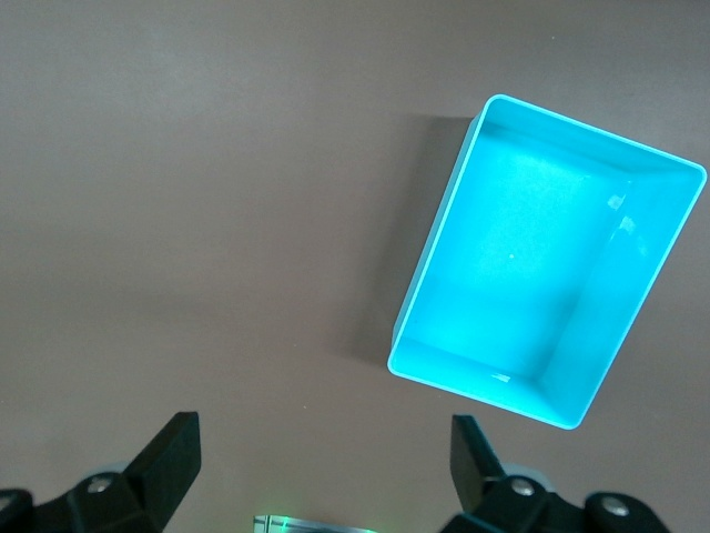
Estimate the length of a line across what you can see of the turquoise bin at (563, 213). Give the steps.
Actual span: about 32.0 cm
Opposite edges: (493, 404), (596, 128)
Apparent span = sqrt((596 - 493)^2 + (404 - 128)^2) = 295 px
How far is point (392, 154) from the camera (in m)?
0.540
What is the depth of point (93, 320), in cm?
60.6
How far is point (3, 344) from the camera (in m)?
0.619
